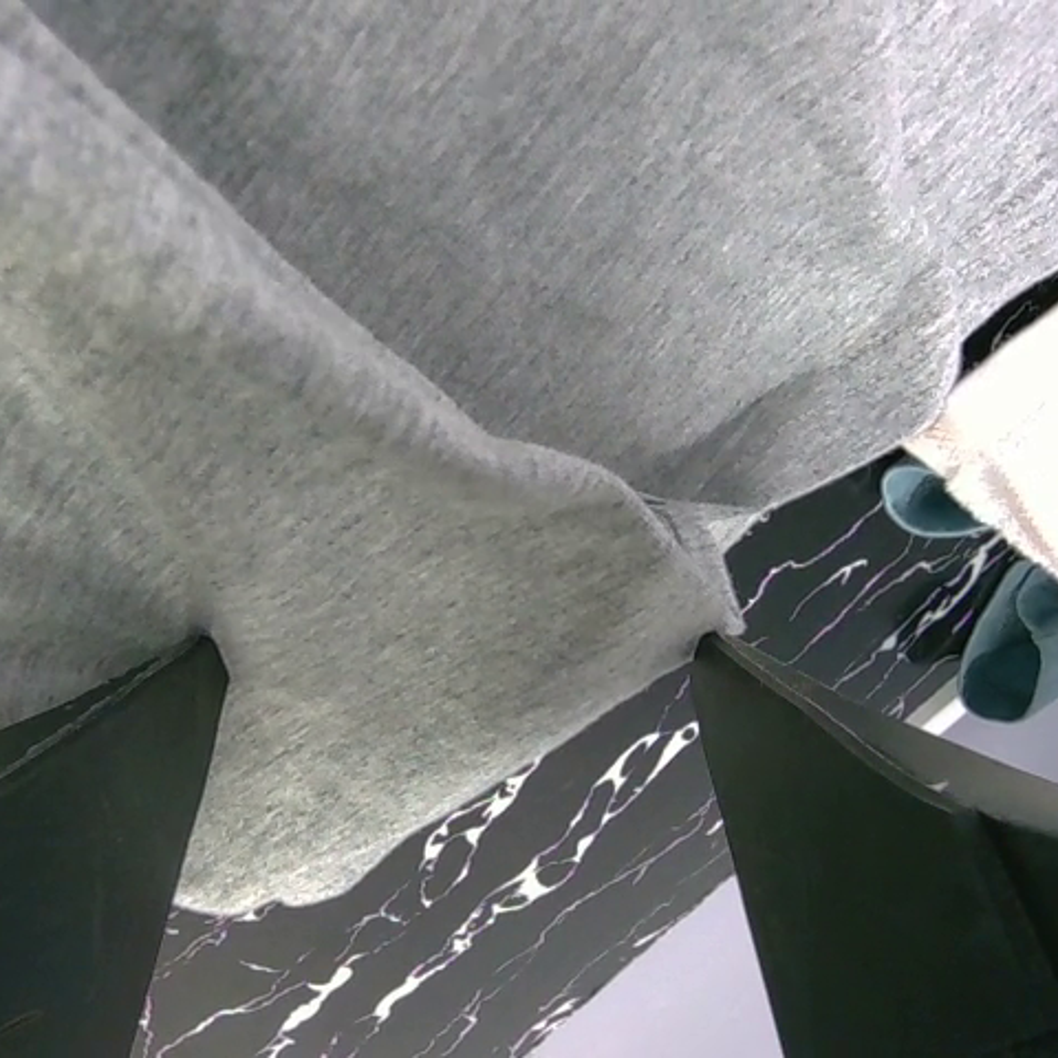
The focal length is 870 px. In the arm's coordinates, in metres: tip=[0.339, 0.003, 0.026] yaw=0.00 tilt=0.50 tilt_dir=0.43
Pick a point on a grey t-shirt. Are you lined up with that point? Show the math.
Grey t-shirt: pixel (289, 329)
Spot straight below the gripper: (441, 650)
Error right in the image ≈ -0.018 m
Error up in the image ≈ 0.062 m
Image right, in the arm's axes = (cos(yaw), sin(yaw)) = (cos(0.00), sin(0.00)) = (1.000, 0.000)
Image up, in the arm's axes = (-sin(yaw), cos(yaw)) = (0.000, 1.000)
Move = error right * image right + error up * image up = -0.018 * (1.000, 0.000) + 0.062 * (0.000, 1.000) = (-0.018, 0.062) m
New position = tip + move = (0.339, 0.003) + (-0.018, 0.062) = (0.321, 0.065) m
Distance to move = sqrt((-0.018)^2 + 0.062^2) = 0.065 m
Lined up (within 0.02 m)? 0.065 >= 0.02, so no
